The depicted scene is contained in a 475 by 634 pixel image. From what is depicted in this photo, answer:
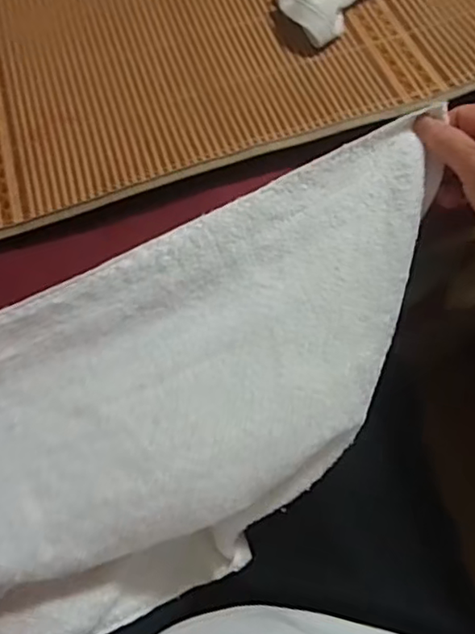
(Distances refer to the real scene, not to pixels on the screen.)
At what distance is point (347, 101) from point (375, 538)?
335 millimetres

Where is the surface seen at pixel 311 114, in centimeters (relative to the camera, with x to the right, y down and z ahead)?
(6.0, -16.4, 47.5)

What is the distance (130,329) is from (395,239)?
0.606ft

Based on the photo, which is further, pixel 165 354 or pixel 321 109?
pixel 321 109

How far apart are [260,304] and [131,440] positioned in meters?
0.116

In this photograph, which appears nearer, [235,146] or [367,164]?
[367,164]

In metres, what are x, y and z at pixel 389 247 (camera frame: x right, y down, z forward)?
(0.101, -0.047, 0.402)

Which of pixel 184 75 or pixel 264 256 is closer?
pixel 264 256

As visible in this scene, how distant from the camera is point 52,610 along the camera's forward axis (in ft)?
1.379

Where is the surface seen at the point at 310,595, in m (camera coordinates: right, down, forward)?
(0.052, 0.198, 0.460)

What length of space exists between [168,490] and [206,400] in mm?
59

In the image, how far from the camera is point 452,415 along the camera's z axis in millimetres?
817

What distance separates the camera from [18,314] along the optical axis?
377 mm

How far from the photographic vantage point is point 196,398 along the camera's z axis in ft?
1.298

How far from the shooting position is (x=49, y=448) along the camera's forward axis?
39.8 cm

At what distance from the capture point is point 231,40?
528 mm

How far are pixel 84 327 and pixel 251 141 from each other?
0.637 feet

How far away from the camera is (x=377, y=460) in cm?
46.6

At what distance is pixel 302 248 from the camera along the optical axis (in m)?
0.401

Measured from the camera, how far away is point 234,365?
1.306ft

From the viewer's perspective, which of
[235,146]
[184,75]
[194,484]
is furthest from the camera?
[184,75]

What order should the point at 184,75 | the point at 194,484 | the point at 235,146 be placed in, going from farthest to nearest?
the point at 184,75
the point at 235,146
the point at 194,484

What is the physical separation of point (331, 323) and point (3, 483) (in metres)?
0.230
